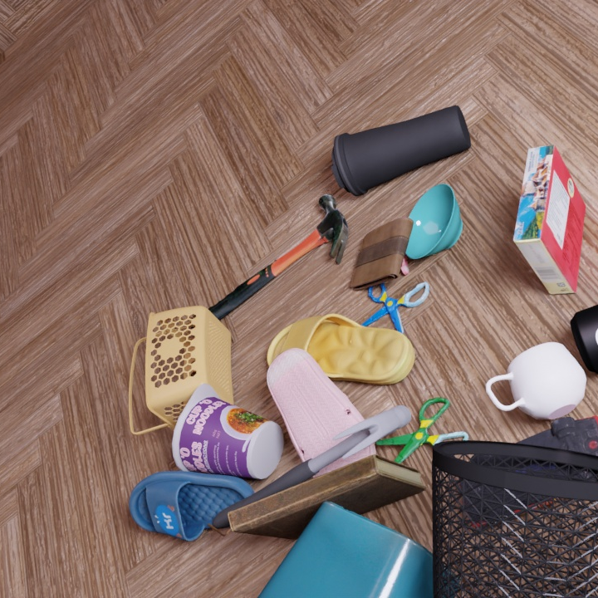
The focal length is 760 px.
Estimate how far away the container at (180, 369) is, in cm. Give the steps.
Opposite edges: (174, 308), (174, 426)
Physical size across the line of sight ≈ 18.9 cm
Apparent size = 426 - 308 = 118 px
Depth = focal length * physical size / apparent size = 760 * 18.9 / 118 = 121.7 cm
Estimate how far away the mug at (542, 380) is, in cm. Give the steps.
Opposite edges: (486, 382), (586, 382)
Physical size across the line of sight ≈ 12.1 cm
Apparent size = 586 - 486 = 100 px
Depth = focal length * physical size / apparent size = 760 * 12.1 / 100 = 92.0 cm
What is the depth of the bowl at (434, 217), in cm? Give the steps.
Opposite edges: (434, 185), (434, 254)
Physical size across the line of sight ≈ 10.3 cm
Apparent size = 254 - 185 = 69 px
Depth = focal length * physical size / apparent size = 760 * 10.3 / 69 = 113.4 cm
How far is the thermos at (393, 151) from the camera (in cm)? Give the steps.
Opposite edges: (332, 169), (469, 134)
Physical size across the line of sight ≈ 23.3 cm
Apparent size = sqrt((469 - 332)^2 + (169 - 134)^2) = 141 px
Depth = focal length * physical size / apparent size = 760 * 23.3 / 141 = 125.6 cm
